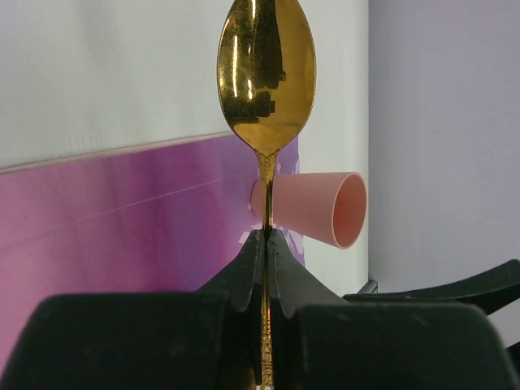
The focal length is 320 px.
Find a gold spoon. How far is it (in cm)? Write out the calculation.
Location: (266, 64)
Edge pixels: (227, 120), (306, 120)
Span in the image = 306 - 227 = 79 px
Real span ~ 3.4 cm
Depth = focal length * real span / span in the image = 320 * 3.4 / 79 = 13.8 cm
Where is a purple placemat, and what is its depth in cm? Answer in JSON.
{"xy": [156, 219], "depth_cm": 31.1}
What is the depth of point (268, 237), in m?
0.128
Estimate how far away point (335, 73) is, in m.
0.540
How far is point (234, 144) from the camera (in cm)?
38.0
